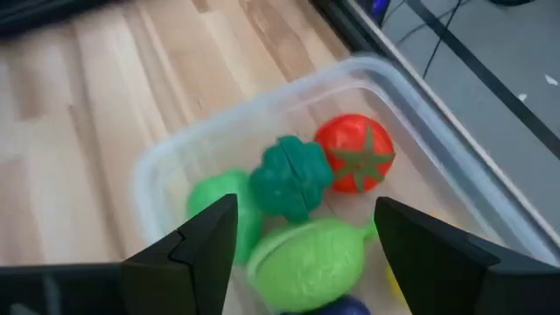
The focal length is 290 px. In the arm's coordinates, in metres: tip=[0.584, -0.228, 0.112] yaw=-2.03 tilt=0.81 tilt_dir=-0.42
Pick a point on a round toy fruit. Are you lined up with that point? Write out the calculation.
Round toy fruit: pixel (306, 262)
Going straight down, the gripper lands at: (300, 236)
Error right in the image: about 0.003 m
Error up in the image: about -0.014 m
Image right, in the arm's axes = (cos(yaw), sin(yaw)) = (cos(-2.03), sin(-2.03)) = (-0.443, -0.896)
Image up, in the arm's axes = (-sin(yaw), cos(yaw)) = (0.896, -0.443)
Move = error right * image right + error up * image up = 0.003 * (-0.443, -0.896) + (-0.014) * (0.896, -0.443) = (-0.014, 0.004) m
New position = tip + move = (0.584, -0.228) + (-0.014, 0.004) = (0.570, -0.224) m
Length of the move = sqrt((-0.014)^2 + 0.004^2) = 0.015 m
Lined up (within 0.02 m)? 0.015 < 0.02, so yes
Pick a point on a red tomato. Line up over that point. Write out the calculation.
Red tomato: pixel (353, 138)
Going straight down, the gripper lands at: (300, 236)
Error right in the image: about 0.034 m
Error up in the image: about 0.058 m
Image right, in the arm's axes = (cos(yaw), sin(yaw)) = (cos(-2.03), sin(-2.03)) = (-0.443, -0.896)
Image up, in the arm's axes = (-sin(yaw), cos(yaw)) = (0.896, -0.443)
Move = error right * image right + error up * image up = 0.034 * (-0.443, -0.896) + 0.058 * (0.896, -0.443) = (0.037, -0.056) m
New position = tip + move = (0.584, -0.228) + (0.037, -0.056) = (0.621, -0.284) m
Length of the move = sqrt(0.037^2 + (-0.056)^2) = 0.067 m
Lined up already (within 0.02 m)? 0.067 >= 0.02, so no
